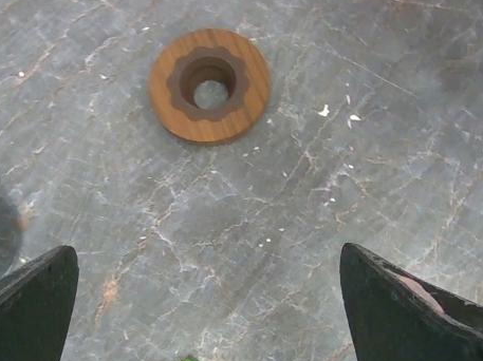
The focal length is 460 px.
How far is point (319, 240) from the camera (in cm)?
36.1
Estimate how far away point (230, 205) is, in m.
0.375
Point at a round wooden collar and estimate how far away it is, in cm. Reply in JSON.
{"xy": [209, 55], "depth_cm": 37.6}
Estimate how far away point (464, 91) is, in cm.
37.4
